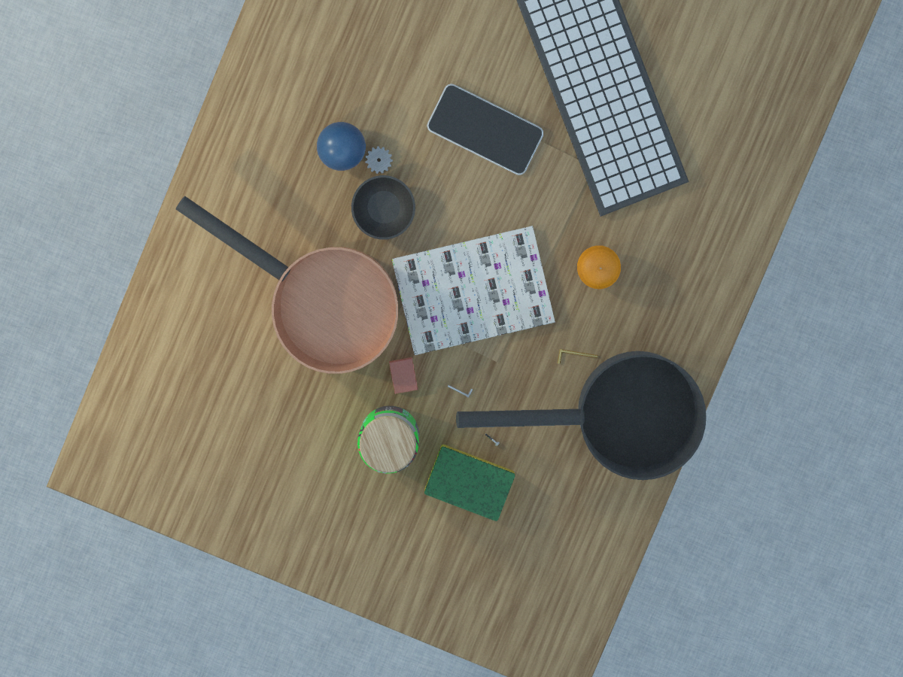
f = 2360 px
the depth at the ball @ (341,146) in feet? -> 10.4 ft.
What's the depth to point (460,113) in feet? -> 10.6 ft.
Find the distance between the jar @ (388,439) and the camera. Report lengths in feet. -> 10.3 ft.
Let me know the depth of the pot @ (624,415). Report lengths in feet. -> 10.7 ft.
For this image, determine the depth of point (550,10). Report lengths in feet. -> 10.6 ft.
